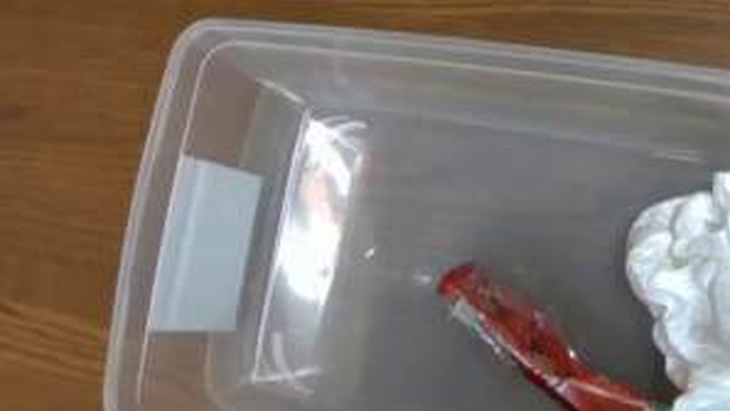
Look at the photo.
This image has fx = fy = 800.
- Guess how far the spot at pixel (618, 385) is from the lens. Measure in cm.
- 33.5 cm
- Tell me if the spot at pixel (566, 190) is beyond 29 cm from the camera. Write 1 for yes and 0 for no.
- 1
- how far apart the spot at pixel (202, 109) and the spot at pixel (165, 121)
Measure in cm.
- 2.1 cm
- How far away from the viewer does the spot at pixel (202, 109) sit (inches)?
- 14.9 in
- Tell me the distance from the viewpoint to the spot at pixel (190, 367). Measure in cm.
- 40.2 cm
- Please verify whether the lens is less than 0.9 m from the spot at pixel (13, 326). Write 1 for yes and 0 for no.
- 1
